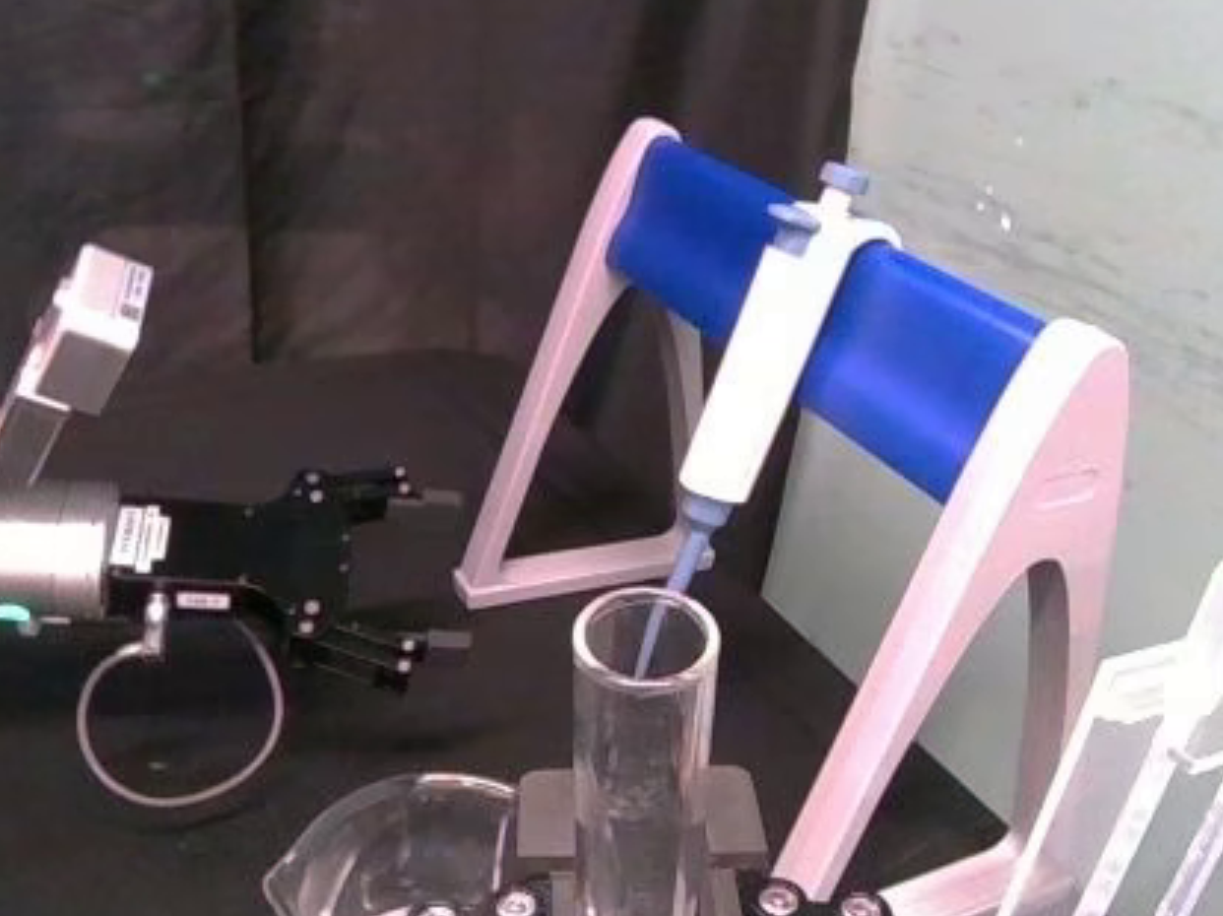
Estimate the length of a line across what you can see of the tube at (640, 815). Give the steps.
Physical size: about 1.5 cm
Edges: (577, 815), (701, 815)
Size in pixels = 701 - 577 = 124 px
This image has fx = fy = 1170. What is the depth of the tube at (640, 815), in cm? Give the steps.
Distance = focal length * physical size / size in pixels = 1170 * 1.5 / 124 = 14.2 cm
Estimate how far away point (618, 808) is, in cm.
13.8
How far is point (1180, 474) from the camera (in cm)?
75.4
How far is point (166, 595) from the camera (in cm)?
47.0
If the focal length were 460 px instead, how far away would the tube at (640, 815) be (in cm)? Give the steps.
Distance = focal length * physical size / size in pixels = 460 * 1.5 / 124 = 5.6 cm
